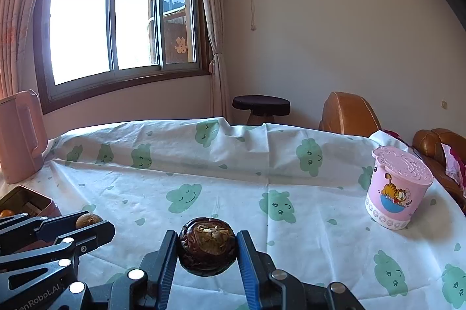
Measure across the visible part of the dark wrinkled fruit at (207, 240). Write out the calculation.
True size ~ 3.6 cm
Edge pixels: (207, 217), (207, 277)
Size in the image = 277 - 217 = 60 px
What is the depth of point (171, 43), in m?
1.645
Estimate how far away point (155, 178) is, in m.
0.314
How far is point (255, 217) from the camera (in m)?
0.227
